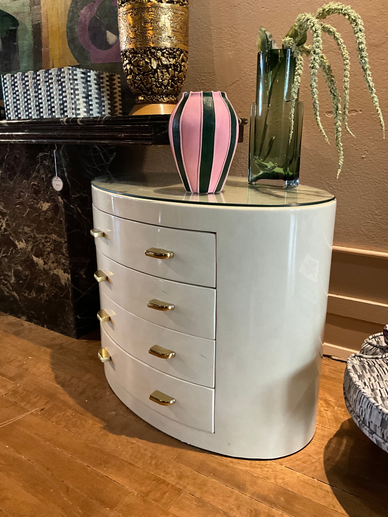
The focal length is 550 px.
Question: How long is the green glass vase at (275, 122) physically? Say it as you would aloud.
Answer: Thirty-three centimetres.

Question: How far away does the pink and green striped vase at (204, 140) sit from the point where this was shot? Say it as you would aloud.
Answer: One hundred twenty-four centimetres.

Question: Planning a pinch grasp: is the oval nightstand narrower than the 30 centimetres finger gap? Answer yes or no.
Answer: No.

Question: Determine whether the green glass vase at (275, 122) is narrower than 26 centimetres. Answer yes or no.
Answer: Yes.

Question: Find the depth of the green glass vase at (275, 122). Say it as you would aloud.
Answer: One hundred thirty-six centimetres.

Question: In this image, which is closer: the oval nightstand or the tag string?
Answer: The oval nightstand.

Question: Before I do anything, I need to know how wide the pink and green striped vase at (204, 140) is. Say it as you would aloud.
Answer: Fifteen centimetres.

